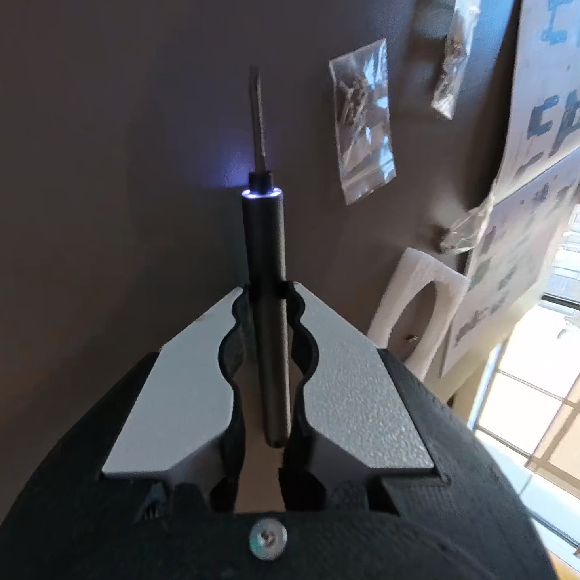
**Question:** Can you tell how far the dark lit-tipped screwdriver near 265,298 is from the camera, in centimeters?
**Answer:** 13.9 cm

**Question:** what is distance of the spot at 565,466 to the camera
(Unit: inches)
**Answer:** 156.8 in

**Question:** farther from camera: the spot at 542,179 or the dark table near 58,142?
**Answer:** the spot at 542,179

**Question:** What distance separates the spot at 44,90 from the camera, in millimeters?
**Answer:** 87 mm

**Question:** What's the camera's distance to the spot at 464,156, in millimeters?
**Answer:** 250 mm

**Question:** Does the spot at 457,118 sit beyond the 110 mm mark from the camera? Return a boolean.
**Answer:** true

